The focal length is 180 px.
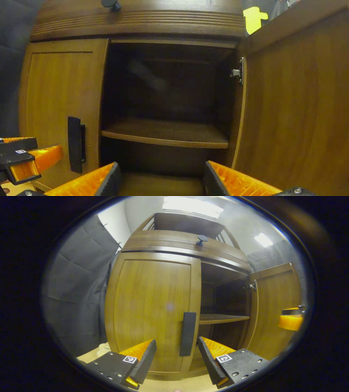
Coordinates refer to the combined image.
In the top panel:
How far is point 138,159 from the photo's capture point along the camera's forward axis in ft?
2.17

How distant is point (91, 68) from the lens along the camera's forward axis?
0.36 m

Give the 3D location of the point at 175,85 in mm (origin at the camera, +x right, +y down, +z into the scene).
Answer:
(5, -50, 617)

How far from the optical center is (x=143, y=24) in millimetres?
336

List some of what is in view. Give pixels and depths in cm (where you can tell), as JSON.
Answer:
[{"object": "cabinet", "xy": [140, 15], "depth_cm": 33.5}, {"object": "metal hinge", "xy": [237, 73], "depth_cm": 31.8}, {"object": "round dark knob", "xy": [110, 1], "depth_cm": 30.6}, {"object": "wooden shelf", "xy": [167, 134]}]

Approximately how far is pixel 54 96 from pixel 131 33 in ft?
0.86

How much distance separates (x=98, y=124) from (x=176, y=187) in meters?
0.38

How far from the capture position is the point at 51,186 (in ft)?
1.18

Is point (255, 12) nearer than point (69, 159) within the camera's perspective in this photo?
No

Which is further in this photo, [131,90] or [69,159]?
[131,90]

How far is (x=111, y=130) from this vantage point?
0.37 m

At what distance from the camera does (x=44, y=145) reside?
35.9cm

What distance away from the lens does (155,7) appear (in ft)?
1.09

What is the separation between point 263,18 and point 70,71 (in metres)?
1.22

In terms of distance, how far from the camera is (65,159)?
0.35 m

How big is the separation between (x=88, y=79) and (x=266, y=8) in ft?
4.18

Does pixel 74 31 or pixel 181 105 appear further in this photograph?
pixel 181 105

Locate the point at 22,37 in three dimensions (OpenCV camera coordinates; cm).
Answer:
(-118.7, -50.9, 87.6)
